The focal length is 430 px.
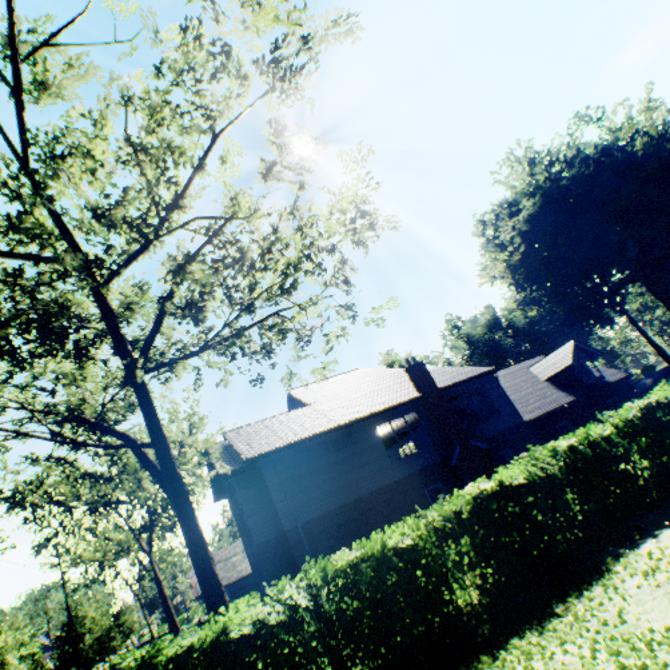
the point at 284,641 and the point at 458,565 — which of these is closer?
the point at 284,641

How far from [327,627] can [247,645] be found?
5.58ft

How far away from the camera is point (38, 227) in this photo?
308 inches

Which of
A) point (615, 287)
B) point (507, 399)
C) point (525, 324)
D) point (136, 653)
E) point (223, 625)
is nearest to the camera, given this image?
point (223, 625)

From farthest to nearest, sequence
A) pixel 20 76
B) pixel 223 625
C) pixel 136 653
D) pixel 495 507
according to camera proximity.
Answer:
pixel 136 653 → pixel 495 507 → pixel 223 625 → pixel 20 76

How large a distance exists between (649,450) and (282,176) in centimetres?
1357

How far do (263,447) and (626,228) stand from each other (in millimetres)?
49055

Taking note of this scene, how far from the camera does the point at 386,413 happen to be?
888 inches

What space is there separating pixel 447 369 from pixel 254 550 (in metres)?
15.5

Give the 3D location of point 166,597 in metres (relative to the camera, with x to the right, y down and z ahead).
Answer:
(-14.66, 22.74, 35.36)

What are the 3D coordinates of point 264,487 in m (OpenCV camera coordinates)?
(-3.25, 7.02, 19.12)

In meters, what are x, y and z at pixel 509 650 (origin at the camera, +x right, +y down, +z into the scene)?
(2.90, 5.32, 7.15)

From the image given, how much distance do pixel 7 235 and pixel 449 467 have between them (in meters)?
20.6

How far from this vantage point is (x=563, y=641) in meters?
6.69

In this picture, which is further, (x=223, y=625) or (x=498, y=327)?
(x=498, y=327)

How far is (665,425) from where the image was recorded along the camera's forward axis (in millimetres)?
14063

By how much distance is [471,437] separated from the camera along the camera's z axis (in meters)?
22.5

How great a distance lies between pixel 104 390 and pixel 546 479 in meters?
13.5

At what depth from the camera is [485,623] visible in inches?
343

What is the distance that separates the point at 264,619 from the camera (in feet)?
25.1

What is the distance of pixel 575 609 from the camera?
7.53 metres

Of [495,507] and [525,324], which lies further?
[525,324]

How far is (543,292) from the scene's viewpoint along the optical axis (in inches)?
2343
